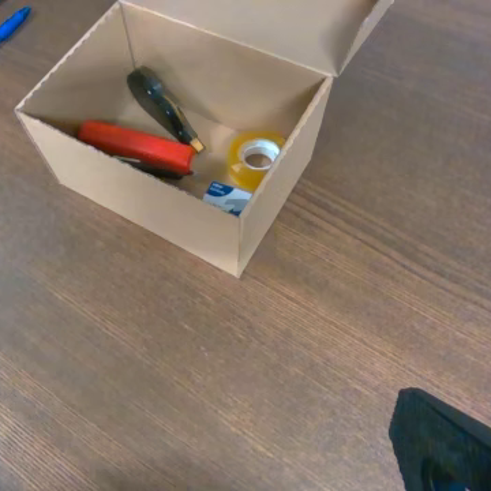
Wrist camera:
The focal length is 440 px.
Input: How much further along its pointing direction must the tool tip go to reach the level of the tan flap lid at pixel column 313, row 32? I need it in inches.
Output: 12.1 in.
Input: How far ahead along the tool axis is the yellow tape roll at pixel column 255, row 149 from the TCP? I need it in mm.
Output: 327 mm.
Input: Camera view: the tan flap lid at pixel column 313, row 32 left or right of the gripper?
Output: Right.
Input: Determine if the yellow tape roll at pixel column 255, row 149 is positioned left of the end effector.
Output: Nope.
